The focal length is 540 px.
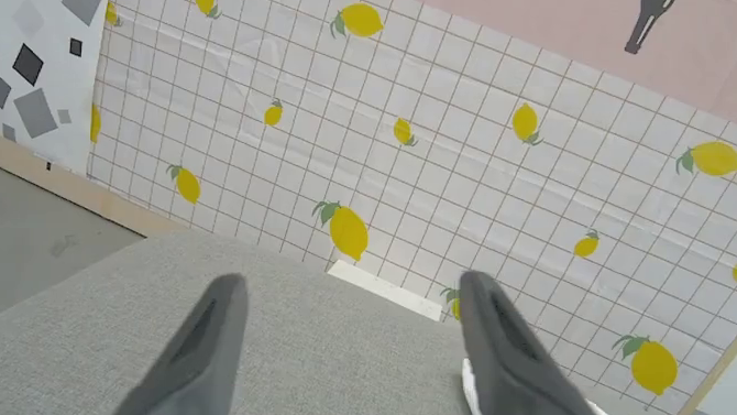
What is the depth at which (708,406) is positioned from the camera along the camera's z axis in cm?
111.0

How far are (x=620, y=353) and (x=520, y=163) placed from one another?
1.233 ft

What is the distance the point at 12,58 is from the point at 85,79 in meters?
0.181

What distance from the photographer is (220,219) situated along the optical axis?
1.056m

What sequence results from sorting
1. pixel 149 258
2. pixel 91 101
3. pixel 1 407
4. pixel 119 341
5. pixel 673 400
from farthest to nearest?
pixel 91 101, pixel 673 400, pixel 149 258, pixel 119 341, pixel 1 407

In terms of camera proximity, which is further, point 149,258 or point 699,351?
point 699,351

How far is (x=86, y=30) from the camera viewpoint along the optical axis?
101.8 centimetres

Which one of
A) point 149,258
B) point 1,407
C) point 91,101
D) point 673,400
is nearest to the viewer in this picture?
point 1,407

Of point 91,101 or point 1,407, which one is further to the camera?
point 91,101

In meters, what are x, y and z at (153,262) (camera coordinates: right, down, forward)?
(-0.172, 0.043, 0.419)

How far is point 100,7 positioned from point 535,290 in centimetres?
94.1

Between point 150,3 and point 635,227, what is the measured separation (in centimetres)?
91.5

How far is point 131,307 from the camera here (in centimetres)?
34.9

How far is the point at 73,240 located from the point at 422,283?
68.5 cm

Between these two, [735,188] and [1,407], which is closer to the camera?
[1,407]

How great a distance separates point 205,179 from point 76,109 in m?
0.307

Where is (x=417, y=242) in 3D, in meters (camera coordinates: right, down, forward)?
(0.085, 0.062, 0.981)

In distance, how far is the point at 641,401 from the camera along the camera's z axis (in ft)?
3.118

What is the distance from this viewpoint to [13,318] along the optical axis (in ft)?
1.018

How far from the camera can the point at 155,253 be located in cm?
43.9

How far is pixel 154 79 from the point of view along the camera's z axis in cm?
101.7

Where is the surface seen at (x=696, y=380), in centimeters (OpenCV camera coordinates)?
(55.3, 29.2, 92.4)

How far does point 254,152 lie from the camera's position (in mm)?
1008
